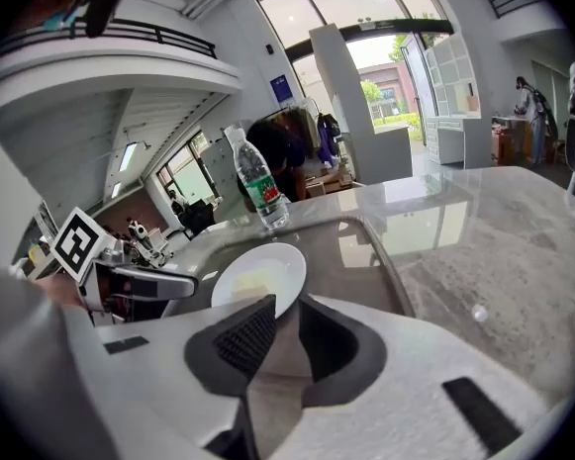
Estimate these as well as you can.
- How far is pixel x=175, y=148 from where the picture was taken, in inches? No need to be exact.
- around 137 in
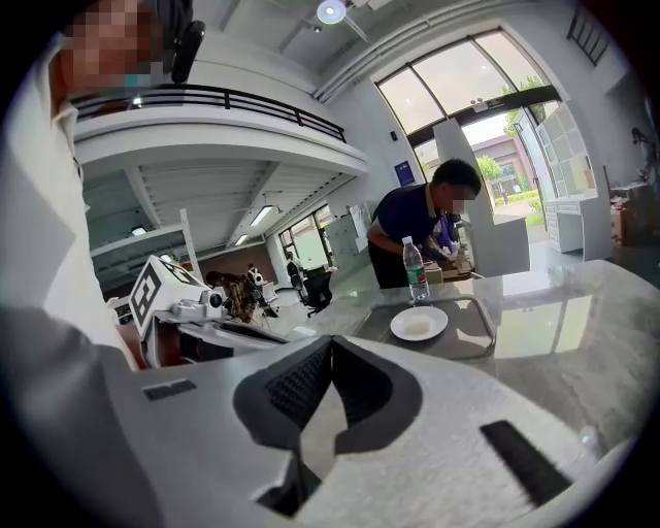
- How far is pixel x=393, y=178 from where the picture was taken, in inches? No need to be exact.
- around 114 in
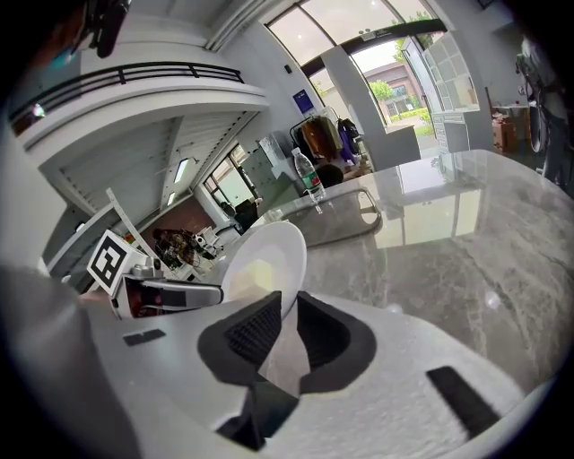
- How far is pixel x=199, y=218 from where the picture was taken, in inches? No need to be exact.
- around 201 in
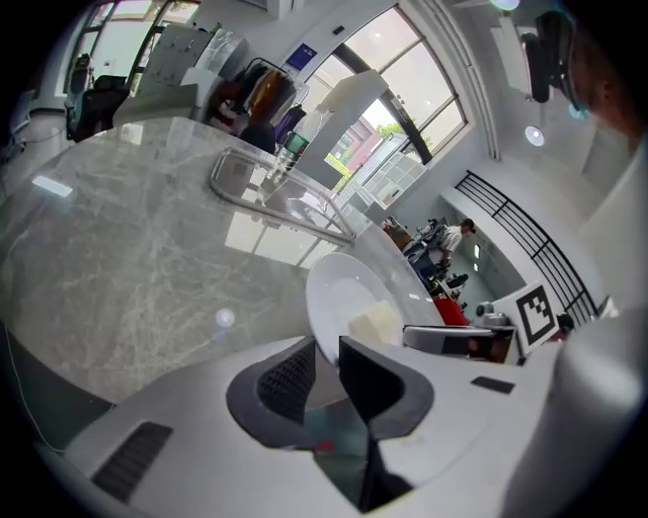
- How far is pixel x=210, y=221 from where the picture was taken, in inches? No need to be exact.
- around 6 in
